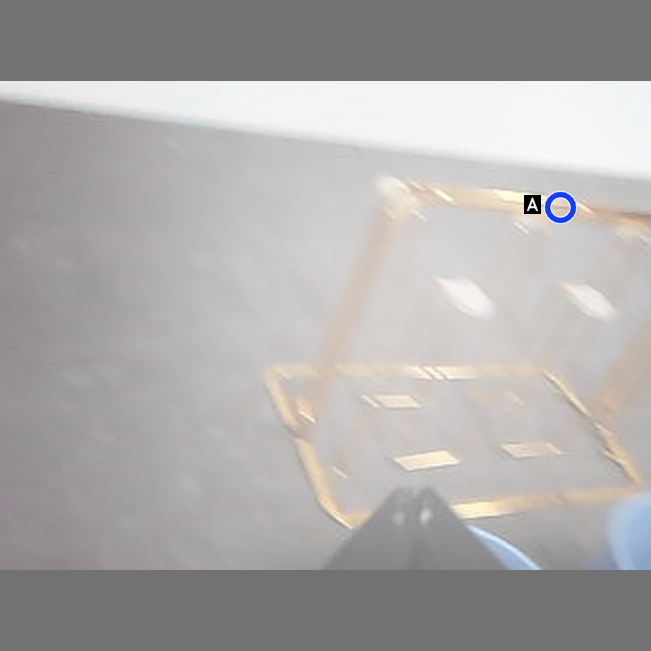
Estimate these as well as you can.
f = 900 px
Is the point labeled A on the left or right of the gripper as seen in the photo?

right

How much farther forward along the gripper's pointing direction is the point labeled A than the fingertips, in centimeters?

36.9

